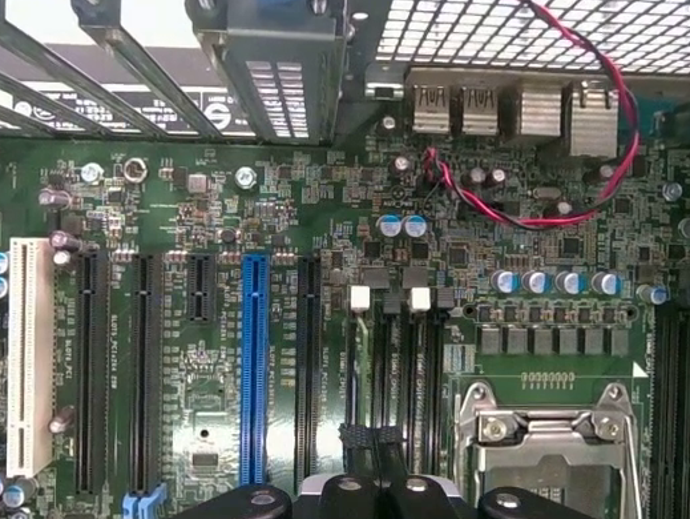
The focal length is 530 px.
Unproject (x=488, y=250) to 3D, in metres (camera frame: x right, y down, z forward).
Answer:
(0.058, -0.004, 0.210)

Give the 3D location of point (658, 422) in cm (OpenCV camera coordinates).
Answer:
(12.8, 6.7, 21.3)

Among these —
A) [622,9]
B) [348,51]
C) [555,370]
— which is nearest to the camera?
[622,9]

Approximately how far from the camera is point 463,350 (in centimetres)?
21.0

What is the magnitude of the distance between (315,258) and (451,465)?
99 mm

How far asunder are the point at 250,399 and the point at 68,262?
8.5 centimetres

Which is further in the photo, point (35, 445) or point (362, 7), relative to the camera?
point (35, 445)

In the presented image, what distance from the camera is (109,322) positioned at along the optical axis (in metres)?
0.203

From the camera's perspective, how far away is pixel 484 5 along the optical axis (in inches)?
4.97

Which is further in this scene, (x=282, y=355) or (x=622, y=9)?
(x=282, y=355)

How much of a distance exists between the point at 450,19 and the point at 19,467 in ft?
0.681

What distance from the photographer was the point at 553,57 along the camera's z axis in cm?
16.1

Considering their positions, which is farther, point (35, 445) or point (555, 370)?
point (555, 370)

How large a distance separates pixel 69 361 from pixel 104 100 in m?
0.108

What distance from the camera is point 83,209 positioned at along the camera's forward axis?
0.202m

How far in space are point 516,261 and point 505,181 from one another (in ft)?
0.106

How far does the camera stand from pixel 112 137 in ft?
0.651

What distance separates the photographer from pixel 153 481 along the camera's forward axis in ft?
0.662

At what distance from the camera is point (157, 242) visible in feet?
0.667

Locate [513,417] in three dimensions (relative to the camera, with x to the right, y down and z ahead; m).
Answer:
(0.067, 0.063, 0.209)

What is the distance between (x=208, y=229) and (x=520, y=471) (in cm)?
15.7

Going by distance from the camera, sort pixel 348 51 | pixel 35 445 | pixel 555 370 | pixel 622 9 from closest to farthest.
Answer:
pixel 622 9
pixel 348 51
pixel 35 445
pixel 555 370

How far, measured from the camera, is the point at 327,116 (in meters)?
0.161
